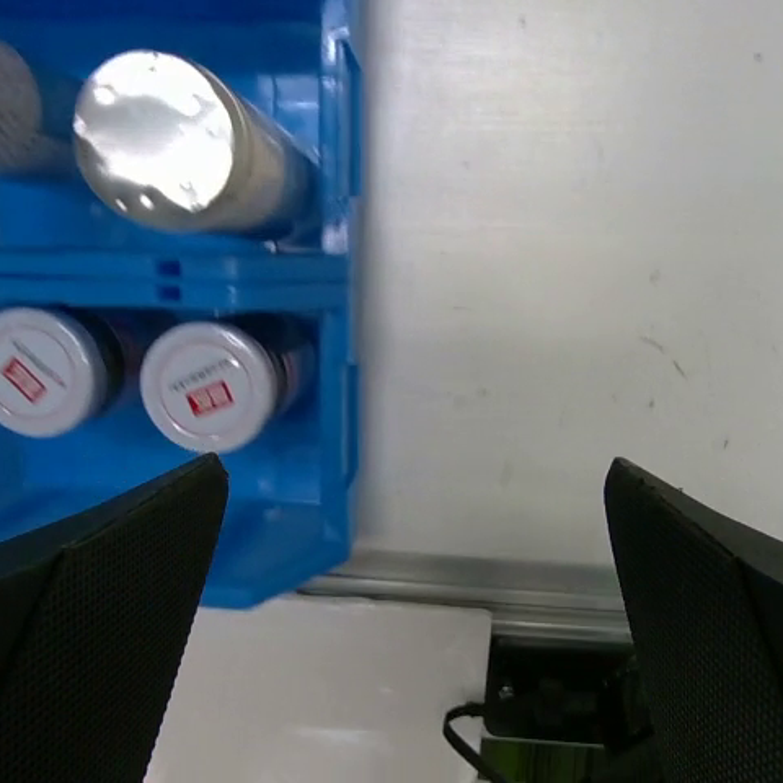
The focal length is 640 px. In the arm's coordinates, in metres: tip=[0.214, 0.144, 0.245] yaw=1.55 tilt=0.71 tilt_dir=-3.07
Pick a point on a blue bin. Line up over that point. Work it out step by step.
Blue bin: at (13, 493)
Where the gripper would land: (463, 359)
Error right in the picture ~ -0.279 m
Error up in the picture ~ -0.086 m
Picture right, in the arm's axes = (cos(yaw), sin(yaw)) = (cos(1.55), sin(1.55)) = (0.021, 1.000)
Picture up, in the arm's axes = (-sin(yaw), cos(yaw)) = (-1.000, 0.021)
Move = error right * picture right + error up * picture up = -0.279 * (0.021, 1.000) + (-0.086) * (-1.000, 0.021) = (0.080, -0.281) m
New position = tip + move = (0.214, 0.144) + (0.080, -0.281) = (0.294, -0.137) m
Distance to move = sqrt(0.080**2 + (-0.281)**2) = 0.292 m
Lined up to begin with (within 0.02 m)? 0.292 >= 0.02, so no
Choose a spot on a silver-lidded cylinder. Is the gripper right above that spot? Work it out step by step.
Silver-lidded cylinder: at (173, 150)
Where the gripper would land: (463, 359)
Error right in the picture ~ -0.094 m
Error up in the picture ~ 0.088 m
Picture right, in the arm's axes = (cos(yaw), sin(yaw)) = (cos(1.55), sin(1.55)) = (0.021, 1.000)
Picture up, in the arm's axes = (-sin(yaw), cos(yaw)) = (-1.000, 0.021)
Move = error right * picture right + error up * picture up = -0.094 * (0.021, 1.000) + 0.088 * (-1.000, 0.021) = (-0.090, -0.092) m
New position = tip + move = (0.214, 0.144) + (-0.090, -0.092) = (0.124, 0.052) m
Distance to move = sqrt((-0.090)**2 + (-0.092)**2) = 0.129 m
Lined up (within 0.02 m)? 0.129 >= 0.02, so no
